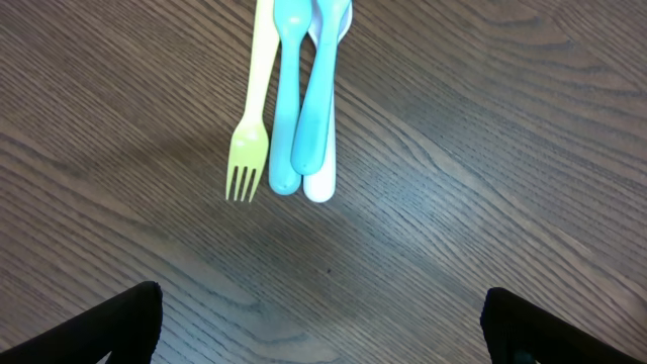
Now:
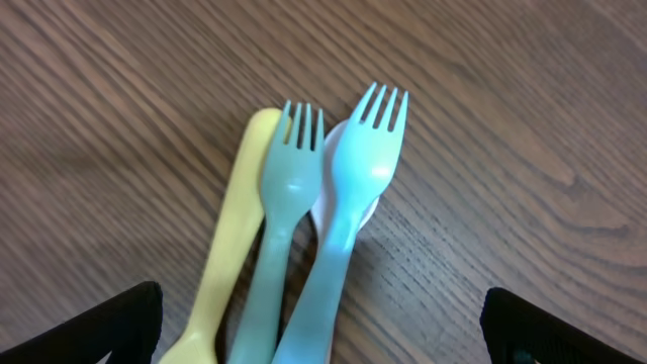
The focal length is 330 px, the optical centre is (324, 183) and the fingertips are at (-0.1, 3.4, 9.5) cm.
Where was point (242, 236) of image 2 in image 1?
[268, 57]
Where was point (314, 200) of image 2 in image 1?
[310, 23]
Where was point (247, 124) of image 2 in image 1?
out of view
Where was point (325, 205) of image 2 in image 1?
[317, 27]
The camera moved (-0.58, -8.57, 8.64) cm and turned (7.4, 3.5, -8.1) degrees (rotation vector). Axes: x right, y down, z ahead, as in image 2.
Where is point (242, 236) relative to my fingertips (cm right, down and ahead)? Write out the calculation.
Match in image 1: (268, 57)
Lens distortion: small
Without the rotation = (268, 57) rotated by (-7.4, -3.5, 8.1) degrees = (265, 95)
Parallax in y = 95 - 236 = -141 px
Pixels from centre = 95 - 183 = -88 px
Depth = (focal length * move down - pixels from centre * move ahead) / parallax = (330 * (-8.57) - (-88) * 8.64) / (-141) = (-2828.1 - (-760.32)) / (-141) = -2067.78 / (-141) = 14.7 cm
Right of the camera = (x - centre x) * depth / focal length = (242 - 324) * 14.7 / 330 = -3.7 cm
Down from the camera = (y - centre y) * depth / focal length = (236 - 183) * 14.7 / 330 = 2.4 cm
Offset = (right, down, depth) - fingertips = (-3.7, 2.4, 14.7) - (-0.1, 3.4, 9.5) = (-3.6, -1.0, 5.2) cm
If I closed now, would that point be between the fingertips? no
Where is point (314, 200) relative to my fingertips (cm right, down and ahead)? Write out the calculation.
Match in image 1: (310, 23)
Lens distortion: small
Without the rotation = (310, 23) rotated by (-7.4, -3.5, 8.1) degrees = (310, 71)
Parallax in y = 71 - 200 = -129 px
Pixels from centre = 71 - 183 = -112 px
Depth = (focal length * move down - pixels from centre * move ahead) / parallax = (330 * (-8.57) - (-112) * 8.64) / (-129) = (-2828.1 - (-967.68)) / (-129) = -1860.42 / (-129) = 14.4 cm
Right of the camera = (x - centre x) * depth / focal length = (314 - 324) * 14.4 / 330 = -0.4 cm
Down from the camera = (y - centre y) * depth / focal length = (200 - 183) * 14.4 / 330 = 0.7 cm
Offset = (right, down, depth) - fingertips = (-0.4, 0.7, 14.4) - (-0.1, 3.4, 9.5) = (-0.3, -2.7, 4.9) cm
If I closed now, would that point be between the fingertips? no
